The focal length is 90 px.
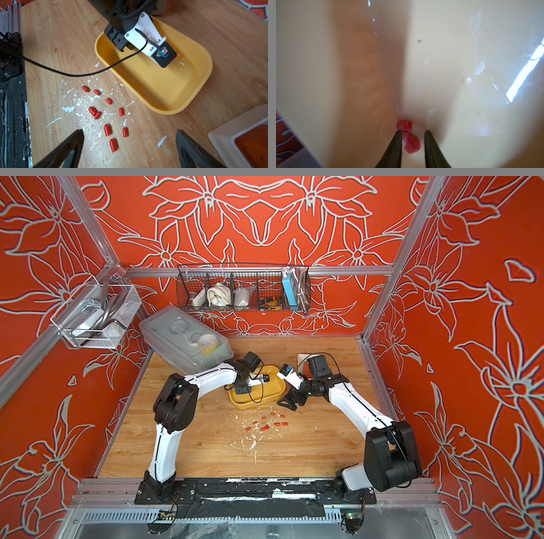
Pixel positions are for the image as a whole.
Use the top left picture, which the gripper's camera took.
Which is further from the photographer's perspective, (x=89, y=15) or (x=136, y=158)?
(x=89, y=15)

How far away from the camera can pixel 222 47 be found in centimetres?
26.2

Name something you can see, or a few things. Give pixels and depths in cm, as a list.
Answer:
- storage box (159, 82): 24.8 cm
- table (145, 151): 20.4 cm

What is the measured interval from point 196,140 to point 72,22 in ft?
1.743

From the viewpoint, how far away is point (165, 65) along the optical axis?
0.609ft

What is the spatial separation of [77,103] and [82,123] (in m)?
0.053

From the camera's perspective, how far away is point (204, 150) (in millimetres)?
67

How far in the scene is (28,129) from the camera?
25.2cm

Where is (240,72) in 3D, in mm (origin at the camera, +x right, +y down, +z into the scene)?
(272, -23, 233)

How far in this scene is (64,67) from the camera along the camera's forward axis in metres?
0.304

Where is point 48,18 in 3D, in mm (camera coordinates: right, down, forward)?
(-357, -255, 402)

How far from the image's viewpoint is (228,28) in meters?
0.280

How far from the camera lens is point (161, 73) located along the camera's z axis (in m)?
0.255

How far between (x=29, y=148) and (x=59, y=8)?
1.639ft

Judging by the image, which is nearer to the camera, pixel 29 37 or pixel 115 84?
pixel 115 84

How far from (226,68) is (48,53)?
0.547 meters

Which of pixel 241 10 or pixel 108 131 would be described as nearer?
pixel 108 131

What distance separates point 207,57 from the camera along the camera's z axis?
0.625 feet
